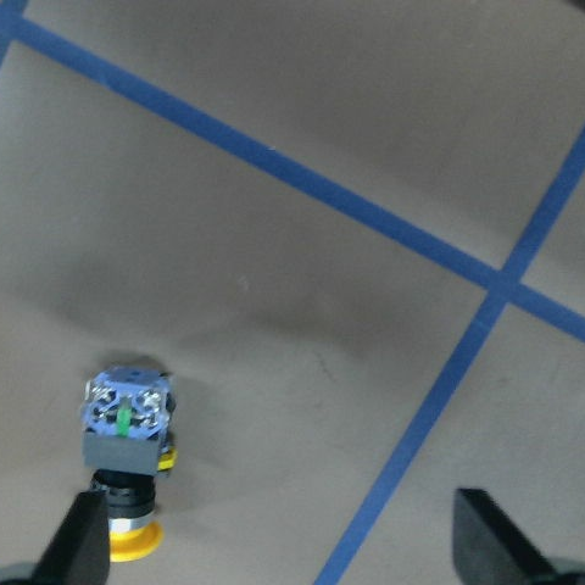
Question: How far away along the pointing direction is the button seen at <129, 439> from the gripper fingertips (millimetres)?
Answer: 67 mm

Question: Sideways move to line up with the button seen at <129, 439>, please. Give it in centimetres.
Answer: Left by 5.7 cm

